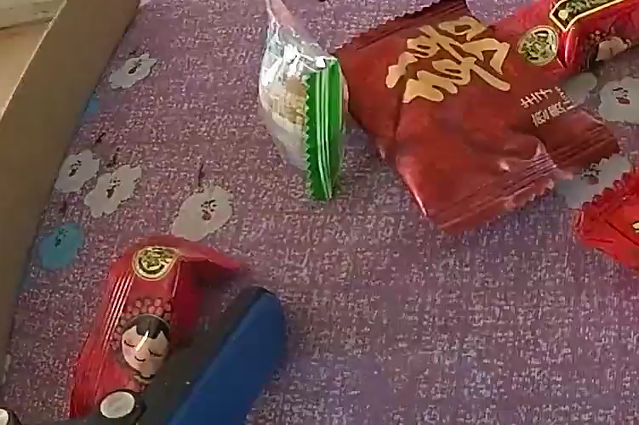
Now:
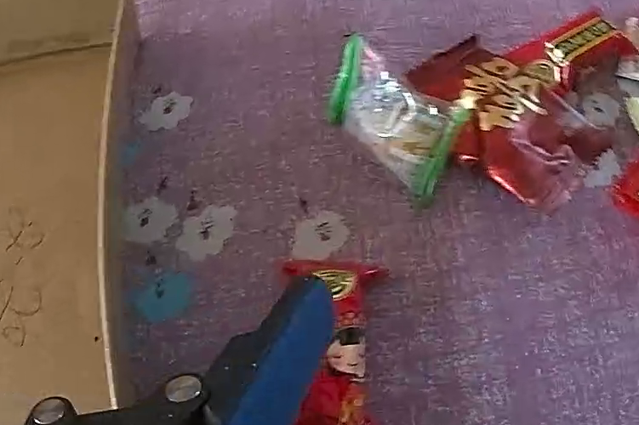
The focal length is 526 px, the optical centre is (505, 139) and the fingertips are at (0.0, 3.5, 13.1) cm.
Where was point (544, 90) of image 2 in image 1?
[524, 61]
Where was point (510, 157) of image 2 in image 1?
[423, 140]
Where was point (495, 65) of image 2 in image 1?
[455, 25]
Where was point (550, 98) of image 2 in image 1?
[533, 73]
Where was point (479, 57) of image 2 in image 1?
[444, 19]
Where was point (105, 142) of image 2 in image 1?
[9, 102]
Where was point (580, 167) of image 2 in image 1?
[550, 173]
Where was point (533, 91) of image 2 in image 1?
[498, 59]
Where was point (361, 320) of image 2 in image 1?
[168, 313]
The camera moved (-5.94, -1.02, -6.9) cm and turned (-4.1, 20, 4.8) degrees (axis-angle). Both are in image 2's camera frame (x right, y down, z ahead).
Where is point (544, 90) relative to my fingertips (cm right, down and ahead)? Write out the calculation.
Match in image 1: (524, 61)
Lens distortion: small
Corrected for the turn = (524, 61) rotated by (4.1, -20, -4.8) degrees = (325, 23)
Parallax in x = 325 - 544 = -219 px
Pixels from centre = 325 - 505 = -180 px
Depth = (focal length × move right - pixels from centre × move ahead) / parallax = (526 × (-5.94) - (-180) × (-6.9)) / (-219) = (-3124.44 - 1242) / (-219) = -4366.44 / (-219) = 19.9 cm
Right of the camera = (x - centre x) × depth / focal length = (544 - 505) × 19.9 / 526 = 1.5 cm
Down from the camera = (y - centre y) × depth / focal length = (90 - 139) × 19.9 / 526 = -1.9 cm
Offset = (right, down, depth) - fingertips = (1.5, -1.9, 19.9) - (0.0, 3.5, 13.1) = (1.5, -5.4, 6.8) cm
Is that point where the fingertips would close? no
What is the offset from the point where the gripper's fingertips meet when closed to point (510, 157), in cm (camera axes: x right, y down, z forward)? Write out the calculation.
Match in image 1: (423, 140)
Lens distortion: small
Corrected for the turn = (423, 140) rotated by (4.1, -20, -4.8) degrees = (214, 116)
Parallax in x = 214 - 510 = -296 px
Pixels from centre = 214 - 505 = -291 px
Depth = (focal length × move right - pixels from centre × move ahead) / parallax = (526 × (-5.94) - (-291) × (-6.9)) / (-296) = (-3124.44 - 2007.9) / (-296) = -5132.34 / (-296) = 17.3 cm
Right of the camera = (x - centre x) × depth / focal length = (510 - 505) × 17.3 / 526 = 0.2 cm
Down from the camera = (y - centre y) × depth / focal length = (157 - 139) × 17.3 / 526 = 0.6 cm
Offset = (right, down, depth) - fingertips = (0.2, 0.6, 17.3) - (0.0, 3.5, 13.1) = (0.2, -2.9, 4.2) cm
Is that point where the fingertips would close? no
